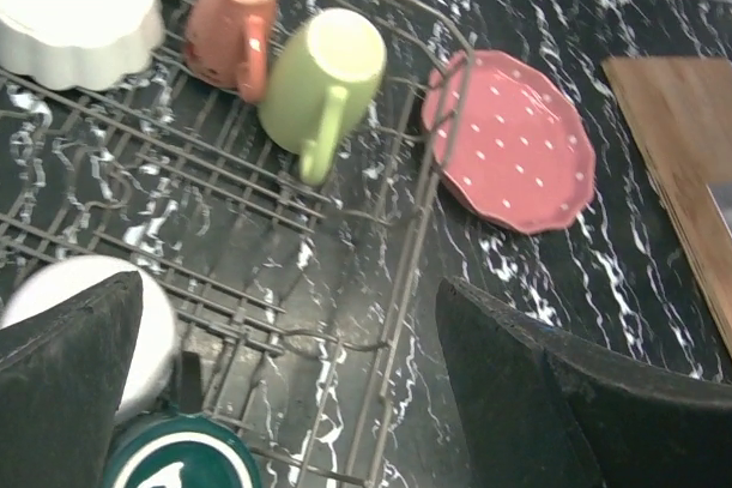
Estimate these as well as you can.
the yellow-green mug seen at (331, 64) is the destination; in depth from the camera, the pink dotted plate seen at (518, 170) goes closer
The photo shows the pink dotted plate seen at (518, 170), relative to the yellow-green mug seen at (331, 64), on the right.
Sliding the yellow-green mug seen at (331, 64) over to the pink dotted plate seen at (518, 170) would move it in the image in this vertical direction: down.
